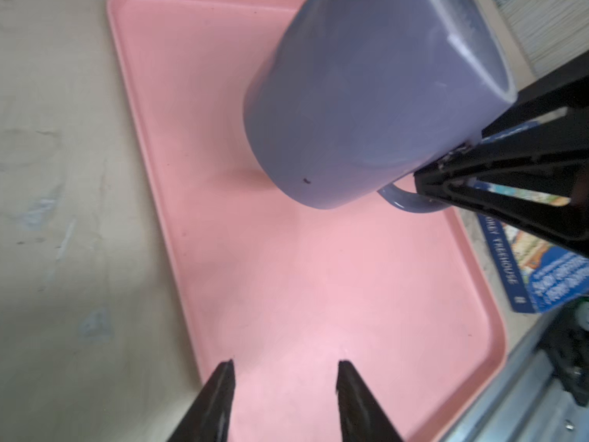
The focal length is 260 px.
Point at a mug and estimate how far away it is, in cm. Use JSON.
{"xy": [382, 84], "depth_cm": 8.7}
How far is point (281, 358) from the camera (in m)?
0.18
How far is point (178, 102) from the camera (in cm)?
19.8
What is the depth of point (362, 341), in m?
0.20
